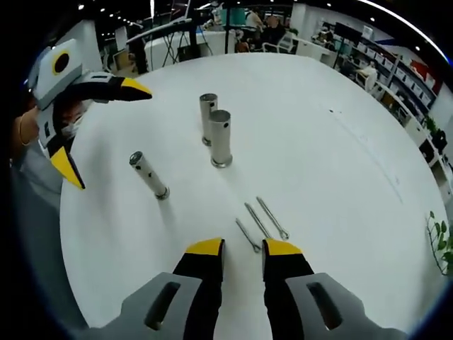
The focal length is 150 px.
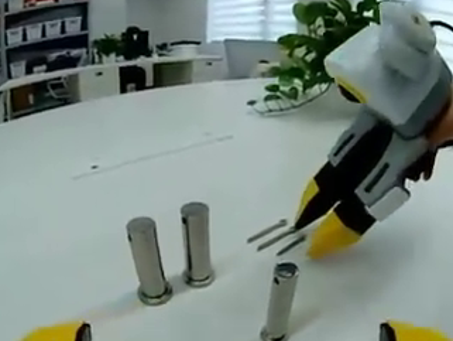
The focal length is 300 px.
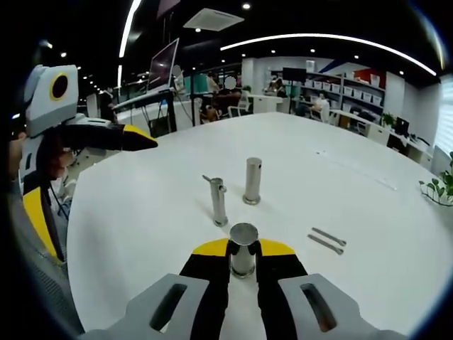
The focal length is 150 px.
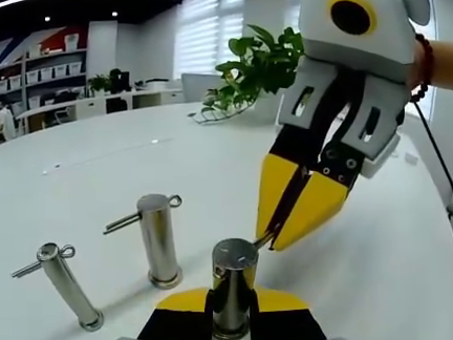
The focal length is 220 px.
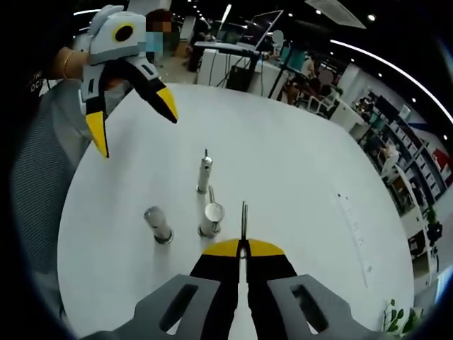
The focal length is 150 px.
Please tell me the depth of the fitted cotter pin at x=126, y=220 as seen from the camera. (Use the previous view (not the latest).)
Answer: Approximately 0.108 meters.
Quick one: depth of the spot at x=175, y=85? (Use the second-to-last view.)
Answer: Looks like 3.886 meters.
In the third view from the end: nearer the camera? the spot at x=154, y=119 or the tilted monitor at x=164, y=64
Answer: Looks like the tilted monitor at x=164, y=64.
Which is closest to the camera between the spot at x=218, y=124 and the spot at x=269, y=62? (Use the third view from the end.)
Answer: The spot at x=218, y=124 is the nearer one.
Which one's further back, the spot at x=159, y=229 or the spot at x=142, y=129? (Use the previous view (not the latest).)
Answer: The more distant is the spot at x=142, y=129.
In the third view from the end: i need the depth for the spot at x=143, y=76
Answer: 3.906 meters.
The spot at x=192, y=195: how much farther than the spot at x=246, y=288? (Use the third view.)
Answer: My estimate is 0.122 meters.
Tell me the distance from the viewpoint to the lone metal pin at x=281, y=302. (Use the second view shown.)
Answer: The lone metal pin at x=281, y=302 sits about 0.154 meters away.
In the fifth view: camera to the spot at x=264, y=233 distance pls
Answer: Estimated at 0.204 meters.
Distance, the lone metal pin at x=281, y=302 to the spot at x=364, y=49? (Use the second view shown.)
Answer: The distance is about 0.157 meters.
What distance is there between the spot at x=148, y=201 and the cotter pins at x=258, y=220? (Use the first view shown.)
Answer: About 0.120 meters.
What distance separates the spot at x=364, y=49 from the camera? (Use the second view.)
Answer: Approximately 0.159 meters.
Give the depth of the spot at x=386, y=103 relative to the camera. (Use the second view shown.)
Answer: The depth is 0.163 meters.
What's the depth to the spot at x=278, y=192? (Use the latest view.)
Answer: I'd say 0.263 meters.
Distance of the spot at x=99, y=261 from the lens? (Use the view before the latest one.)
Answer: The camera is 0.148 meters from the spot at x=99, y=261.
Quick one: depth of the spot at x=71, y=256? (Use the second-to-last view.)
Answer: The spot at x=71, y=256 sits about 0.085 meters away.
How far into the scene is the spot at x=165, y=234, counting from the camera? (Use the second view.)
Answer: 0.280 meters, roughly.
